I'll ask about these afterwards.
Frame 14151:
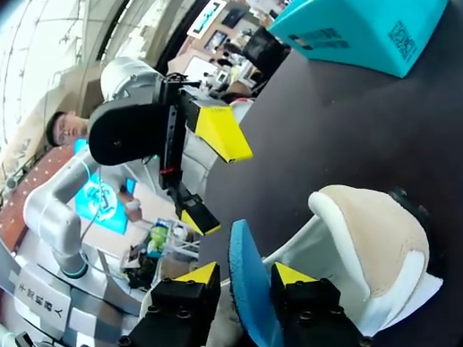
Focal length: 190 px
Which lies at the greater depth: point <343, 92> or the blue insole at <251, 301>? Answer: point <343, 92>
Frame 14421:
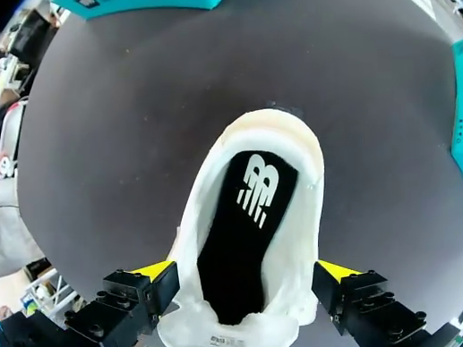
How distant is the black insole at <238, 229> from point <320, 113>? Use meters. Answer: 0.146
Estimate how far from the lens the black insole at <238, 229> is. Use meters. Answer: 0.163
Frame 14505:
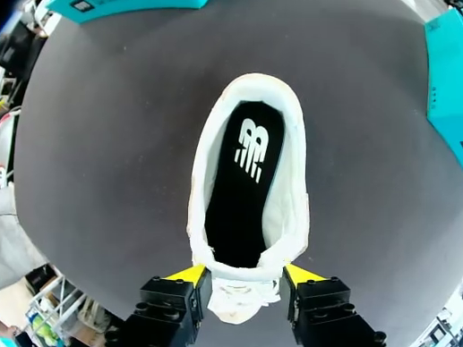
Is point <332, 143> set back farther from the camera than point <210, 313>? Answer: no
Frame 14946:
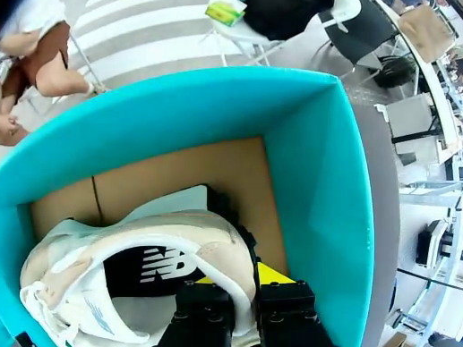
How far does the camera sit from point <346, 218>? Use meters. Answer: 0.111
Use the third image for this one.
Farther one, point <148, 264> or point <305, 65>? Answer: point <148, 264>
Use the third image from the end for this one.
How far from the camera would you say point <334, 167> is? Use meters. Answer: 0.181
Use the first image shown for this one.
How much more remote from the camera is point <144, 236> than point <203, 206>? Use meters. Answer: 1.789
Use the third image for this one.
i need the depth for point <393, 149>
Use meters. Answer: 0.200
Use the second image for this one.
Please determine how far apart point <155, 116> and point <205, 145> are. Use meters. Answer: 0.076
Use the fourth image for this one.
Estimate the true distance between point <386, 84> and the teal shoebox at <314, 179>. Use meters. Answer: 2.173
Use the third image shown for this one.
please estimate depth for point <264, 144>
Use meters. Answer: 0.179
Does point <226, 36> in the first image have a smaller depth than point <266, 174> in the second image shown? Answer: no
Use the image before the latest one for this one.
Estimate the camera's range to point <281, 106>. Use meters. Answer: 0.113
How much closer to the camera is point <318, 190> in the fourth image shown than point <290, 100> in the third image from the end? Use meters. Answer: 0.044
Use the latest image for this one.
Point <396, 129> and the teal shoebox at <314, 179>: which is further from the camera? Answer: point <396, 129>
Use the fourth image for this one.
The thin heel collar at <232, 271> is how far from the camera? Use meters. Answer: 0.079
